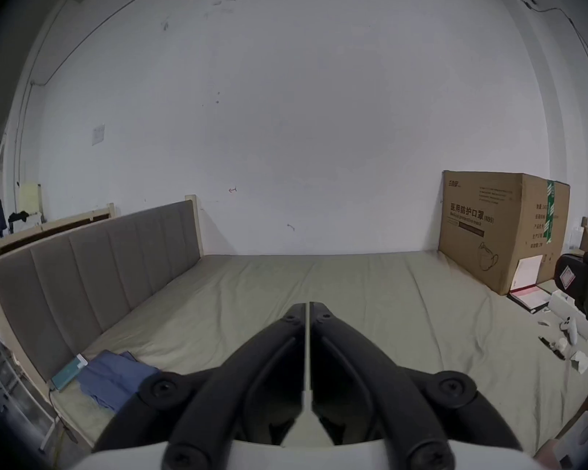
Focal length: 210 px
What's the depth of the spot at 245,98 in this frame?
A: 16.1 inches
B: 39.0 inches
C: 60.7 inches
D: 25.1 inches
B
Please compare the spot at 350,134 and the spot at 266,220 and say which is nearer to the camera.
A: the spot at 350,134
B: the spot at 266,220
A
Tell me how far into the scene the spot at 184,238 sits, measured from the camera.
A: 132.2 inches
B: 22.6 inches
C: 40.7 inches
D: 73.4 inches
C
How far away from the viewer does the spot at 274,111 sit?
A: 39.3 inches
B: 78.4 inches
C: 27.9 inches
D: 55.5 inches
A
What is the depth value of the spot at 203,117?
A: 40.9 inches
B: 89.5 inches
A
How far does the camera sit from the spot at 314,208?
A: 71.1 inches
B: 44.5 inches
B
